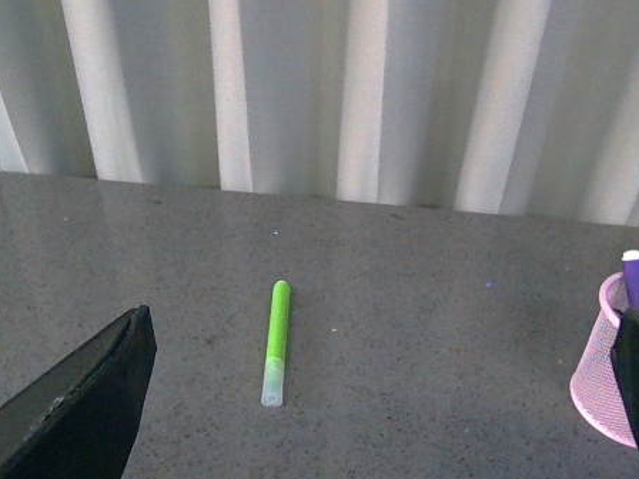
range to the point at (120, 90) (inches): 25.0
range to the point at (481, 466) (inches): 15.6
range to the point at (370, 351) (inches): 19.0
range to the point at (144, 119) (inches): 26.3
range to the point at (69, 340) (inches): 18.9
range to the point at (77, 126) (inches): 27.9
